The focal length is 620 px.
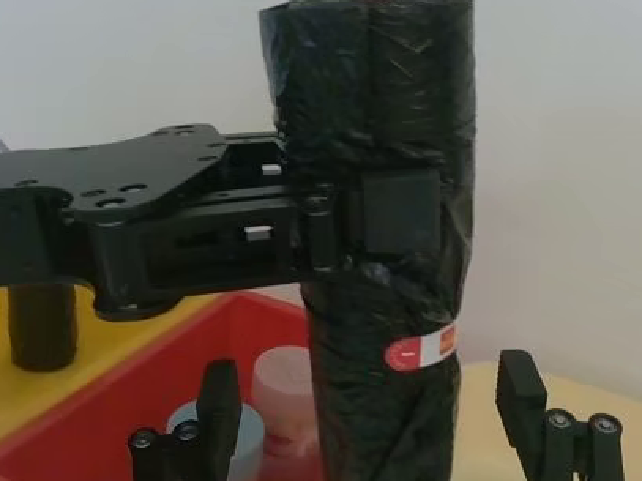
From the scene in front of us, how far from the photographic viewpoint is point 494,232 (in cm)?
45.7

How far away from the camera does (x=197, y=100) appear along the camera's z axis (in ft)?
1.70

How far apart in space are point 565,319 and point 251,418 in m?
0.26

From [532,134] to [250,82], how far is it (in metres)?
0.22

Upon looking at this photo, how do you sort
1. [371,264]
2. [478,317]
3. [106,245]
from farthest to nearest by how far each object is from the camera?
1. [478,317]
2. [371,264]
3. [106,245]

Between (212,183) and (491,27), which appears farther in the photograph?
(491,27)

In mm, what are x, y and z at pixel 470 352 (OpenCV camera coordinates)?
(120, 90, 495)

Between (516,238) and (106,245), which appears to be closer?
(106,245)

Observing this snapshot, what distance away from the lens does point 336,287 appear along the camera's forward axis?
15.7cm

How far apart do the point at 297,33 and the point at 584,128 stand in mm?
329

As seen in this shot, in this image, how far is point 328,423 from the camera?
181mm

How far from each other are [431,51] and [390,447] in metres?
0.11

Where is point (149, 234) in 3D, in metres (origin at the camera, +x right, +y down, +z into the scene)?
(-0.035, -0.001, 0.128)

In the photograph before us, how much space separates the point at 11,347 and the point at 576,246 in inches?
16.37

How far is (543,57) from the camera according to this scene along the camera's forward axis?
1.312ft

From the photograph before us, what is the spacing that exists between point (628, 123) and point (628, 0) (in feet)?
0.25

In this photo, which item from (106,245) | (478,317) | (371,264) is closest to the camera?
(106,245)

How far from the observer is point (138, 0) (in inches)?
19.92

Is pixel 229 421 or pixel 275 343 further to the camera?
pixel 275 343

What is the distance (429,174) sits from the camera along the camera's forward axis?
14.0cm

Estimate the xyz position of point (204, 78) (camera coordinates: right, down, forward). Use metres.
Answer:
(-0.095, -0.133, 0.509)

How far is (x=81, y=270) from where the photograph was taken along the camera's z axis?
14.9cm

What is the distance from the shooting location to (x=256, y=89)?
49.6 centimetres
